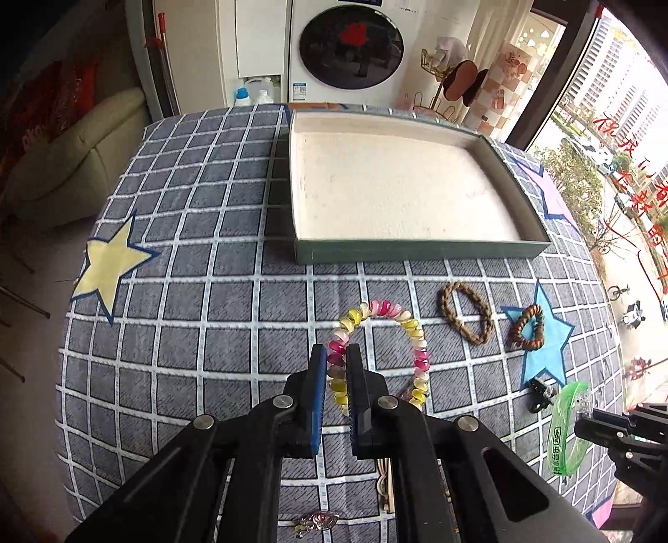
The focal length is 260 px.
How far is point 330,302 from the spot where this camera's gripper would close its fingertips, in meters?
0.07

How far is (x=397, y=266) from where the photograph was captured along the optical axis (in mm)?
225

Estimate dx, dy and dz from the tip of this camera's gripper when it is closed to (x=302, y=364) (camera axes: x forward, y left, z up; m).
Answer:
(0.049, 0.025, -0.022)

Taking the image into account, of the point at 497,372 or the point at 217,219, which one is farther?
the point at 217,219

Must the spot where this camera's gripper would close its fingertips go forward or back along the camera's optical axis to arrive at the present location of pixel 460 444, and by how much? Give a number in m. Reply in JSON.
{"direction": "back", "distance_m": 0.076}

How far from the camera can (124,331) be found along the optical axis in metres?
0.17

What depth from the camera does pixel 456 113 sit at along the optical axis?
1.12m

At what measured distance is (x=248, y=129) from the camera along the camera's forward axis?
297 millimetres

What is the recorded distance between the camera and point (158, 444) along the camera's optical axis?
135mm

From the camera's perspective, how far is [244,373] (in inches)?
6.77

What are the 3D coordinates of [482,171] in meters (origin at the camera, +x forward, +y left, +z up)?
(0.312, -0.218, 0.169)

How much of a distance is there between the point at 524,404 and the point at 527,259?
0.17 metres

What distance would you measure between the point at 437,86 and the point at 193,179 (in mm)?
1439

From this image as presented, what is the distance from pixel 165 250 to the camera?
0.675 feet

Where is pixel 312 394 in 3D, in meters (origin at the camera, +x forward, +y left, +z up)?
(0.080, 0.008, -0.036)

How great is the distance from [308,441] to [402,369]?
13.8 centimetres

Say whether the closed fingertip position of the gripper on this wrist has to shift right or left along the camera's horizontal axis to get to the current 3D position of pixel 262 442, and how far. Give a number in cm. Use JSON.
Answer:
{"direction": "left", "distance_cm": 1.9}

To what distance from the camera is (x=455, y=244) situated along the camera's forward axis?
0.21 metres

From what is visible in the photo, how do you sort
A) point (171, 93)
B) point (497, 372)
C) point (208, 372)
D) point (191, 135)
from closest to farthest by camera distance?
point (208, 372), point (497, 372), point (191, 135), point (171, 93)

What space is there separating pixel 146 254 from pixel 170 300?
0.06 meters

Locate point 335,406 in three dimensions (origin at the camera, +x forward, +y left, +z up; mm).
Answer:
(170, 1, -86)

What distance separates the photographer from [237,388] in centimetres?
16.7

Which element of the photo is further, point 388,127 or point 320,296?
point 388,127

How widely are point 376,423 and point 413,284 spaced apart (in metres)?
0.16

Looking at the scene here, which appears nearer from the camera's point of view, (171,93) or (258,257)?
(258,257)

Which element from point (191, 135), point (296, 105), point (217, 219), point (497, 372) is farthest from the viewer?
point (296, 105)

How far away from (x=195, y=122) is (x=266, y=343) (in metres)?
0.36
